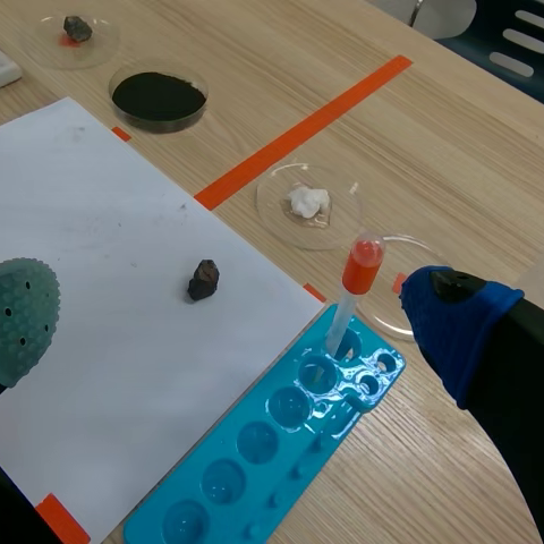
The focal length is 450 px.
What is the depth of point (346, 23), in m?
0.526
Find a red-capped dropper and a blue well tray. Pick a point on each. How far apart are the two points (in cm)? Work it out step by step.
Red-capped dropper: pixel (355, 289), depth ≈ 21.6 cm
Blue well tray: pixel (244, 475), depth ≈ 24.8 cm
Offset in the image plane ≈ 12.0 cm
Depth offset = 24.8 - 21.6 = 3.2 cm
Distance = √(offset in the image plane² + depth offset²) = √(12.0² + 3.2²) = 12.4 cm
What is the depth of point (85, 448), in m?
0.257
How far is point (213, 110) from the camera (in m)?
0.417
